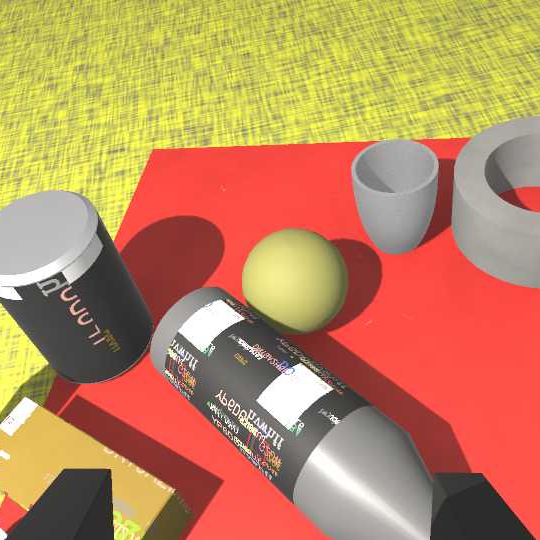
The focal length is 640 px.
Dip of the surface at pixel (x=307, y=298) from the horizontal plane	62 deg
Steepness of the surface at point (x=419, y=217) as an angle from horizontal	85 deg
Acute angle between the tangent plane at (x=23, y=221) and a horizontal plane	0 deg
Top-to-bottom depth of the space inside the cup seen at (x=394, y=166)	6 centimetres
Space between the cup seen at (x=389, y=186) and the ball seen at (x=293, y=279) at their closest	3 centimetres
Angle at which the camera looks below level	48 deg
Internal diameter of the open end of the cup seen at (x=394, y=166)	5 centimetres
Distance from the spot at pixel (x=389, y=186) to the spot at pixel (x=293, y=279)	13 centimetres
